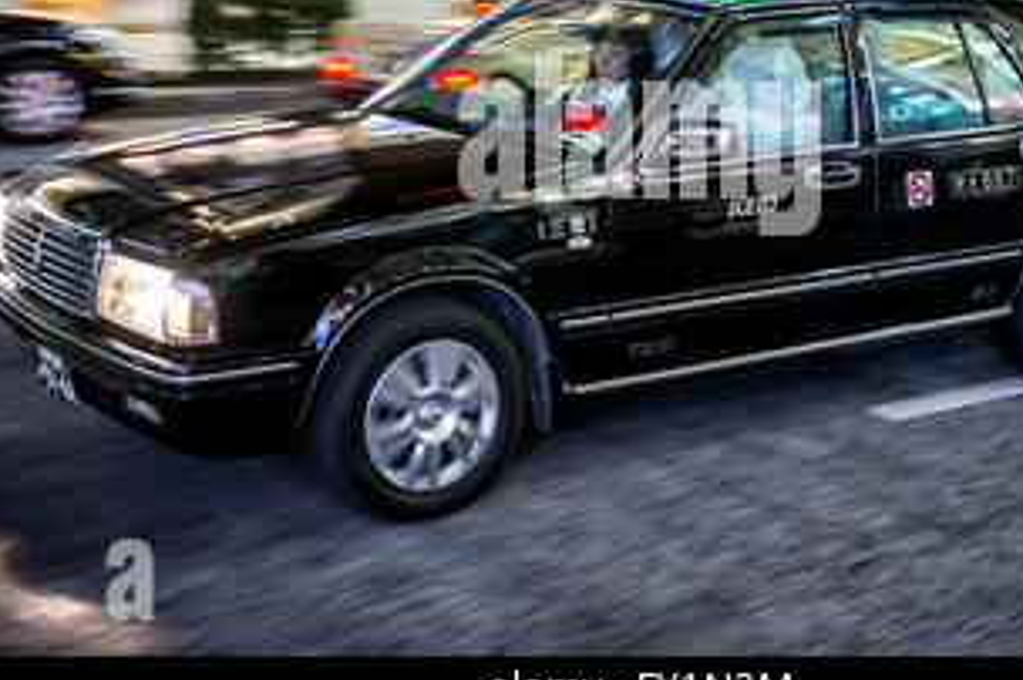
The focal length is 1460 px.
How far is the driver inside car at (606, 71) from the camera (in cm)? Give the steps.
Edge pixels: (624, 25), (598, 128)
Real span ≈ 34.9 cm
Span in the image = √((624 − 598)² + (128 − 25)²) = 106 px
Distance from the camera = focal length × real span / span in the image = 1460 × 34.9 / 106 = 480.7 cm
